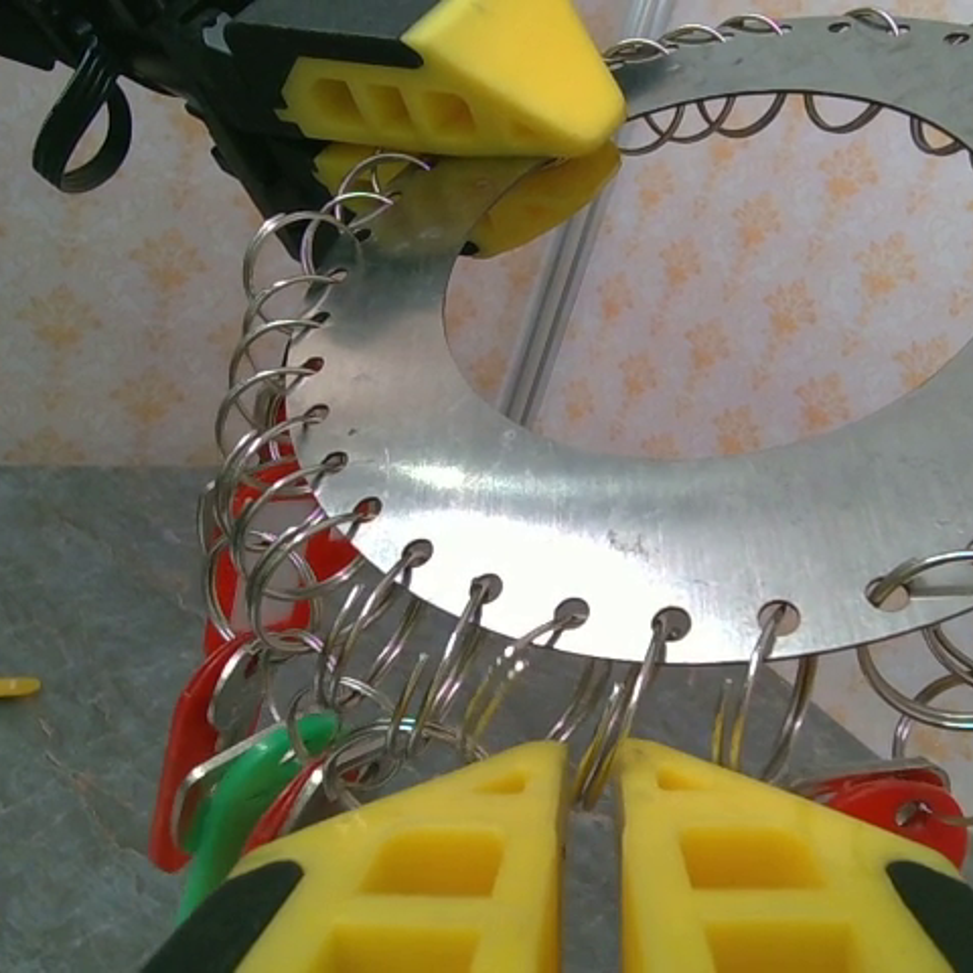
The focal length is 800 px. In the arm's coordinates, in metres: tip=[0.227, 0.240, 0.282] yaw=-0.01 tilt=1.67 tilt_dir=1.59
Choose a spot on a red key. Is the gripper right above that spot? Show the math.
Red key: pixel (907, 809)
Spot straight below the gripper: (597, 778)
Offset right in the image: about 0.035 m
Offset up in the image: about -0.002 m
Image right, in the arm's axes = (cos(yaw), sin(yaw)) = (cos(-0.01), sin(-0.01)) = (1.000, -0.010)
Image up, in the arm's axes = (-sin(yaw), cos(yaw)) = (0.010, 1.000)
Move = offset right * image right + offset up * image up = 0.035 * (1.000, -0.010) + (-0.002) * (0.010, 1.000) = (0.035, -0.002) m
Target = tip + move = (0.227, 0.240) + (0.035, -0.002) = (0.262, 0.238) m
Distance to move = sqrt(0.035^2 + (-0.002)^2) = 0.035 m
Lined up (within 0.02 m)? 0.035 >= 0.02, so no
